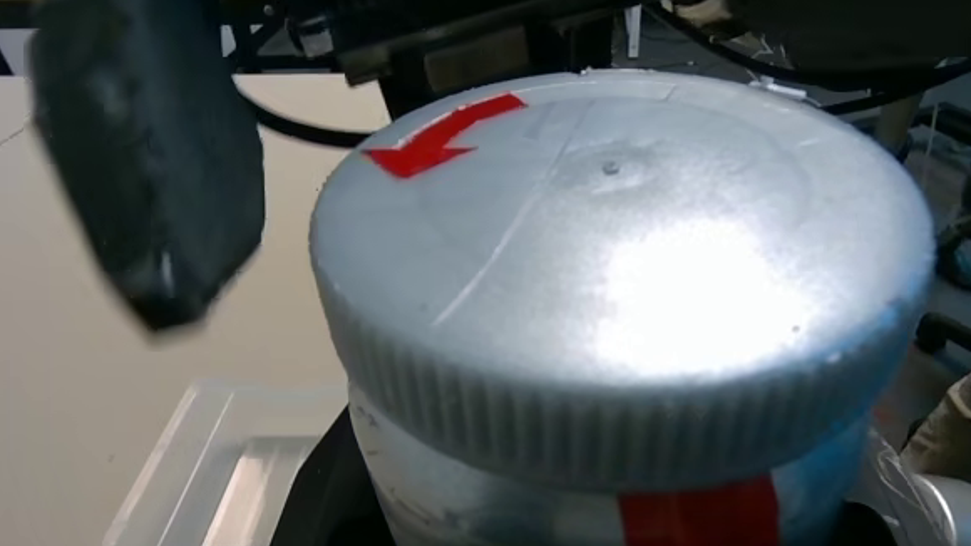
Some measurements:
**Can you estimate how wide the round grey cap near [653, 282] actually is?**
Roughly 58 mm.

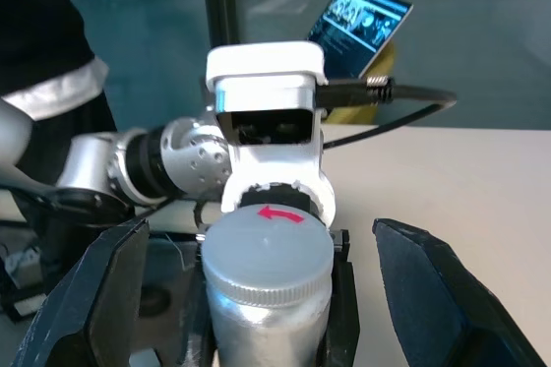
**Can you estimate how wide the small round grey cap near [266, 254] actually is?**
Roughly 49 mm.

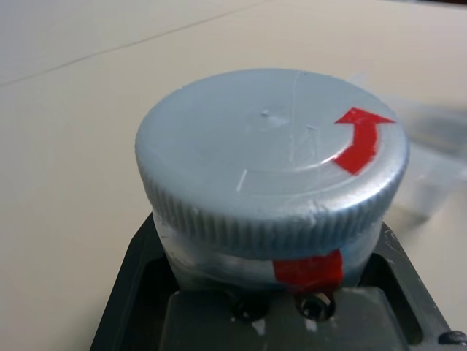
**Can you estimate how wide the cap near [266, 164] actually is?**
Roughly 59 mm.

